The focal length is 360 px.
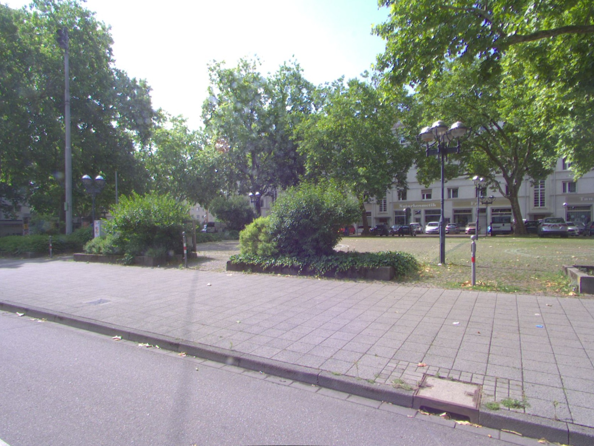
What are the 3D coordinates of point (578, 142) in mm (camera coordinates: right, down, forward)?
(15065, -4120, 20197)

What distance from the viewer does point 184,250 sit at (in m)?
11.1

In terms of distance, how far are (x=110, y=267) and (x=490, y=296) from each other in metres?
11.0

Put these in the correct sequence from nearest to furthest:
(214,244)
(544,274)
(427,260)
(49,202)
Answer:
1. (544,274)
2. (427,260)
3. (214,244)
4. (49,202)

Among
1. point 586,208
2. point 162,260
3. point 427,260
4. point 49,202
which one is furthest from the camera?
point 49,202

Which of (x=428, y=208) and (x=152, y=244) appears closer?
(x=152, y=244)

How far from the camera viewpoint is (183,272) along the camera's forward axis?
34.7 ft

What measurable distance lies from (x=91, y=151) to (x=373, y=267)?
30319mm

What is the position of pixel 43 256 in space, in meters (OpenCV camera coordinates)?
(-11.79, 1.49, 16.53)

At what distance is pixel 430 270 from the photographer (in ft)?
31.0

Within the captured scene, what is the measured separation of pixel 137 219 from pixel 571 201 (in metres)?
55.8

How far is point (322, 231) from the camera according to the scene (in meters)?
9.32

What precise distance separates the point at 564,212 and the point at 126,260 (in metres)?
55.9

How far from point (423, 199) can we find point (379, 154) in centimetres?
2530

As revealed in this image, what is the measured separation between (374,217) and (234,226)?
35.1m

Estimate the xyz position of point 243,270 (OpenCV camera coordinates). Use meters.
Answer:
(-1.53, 1.31, 10.29)

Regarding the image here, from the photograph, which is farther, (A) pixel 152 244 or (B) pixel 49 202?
(B) pixel 49 202

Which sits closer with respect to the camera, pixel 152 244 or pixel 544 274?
pixel 544 274

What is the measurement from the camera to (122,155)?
35.5 meters

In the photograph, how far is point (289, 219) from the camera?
31.7 feet

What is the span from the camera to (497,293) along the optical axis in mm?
6962

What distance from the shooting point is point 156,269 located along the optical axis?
11354 mm

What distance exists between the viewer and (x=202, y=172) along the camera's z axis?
151 feet
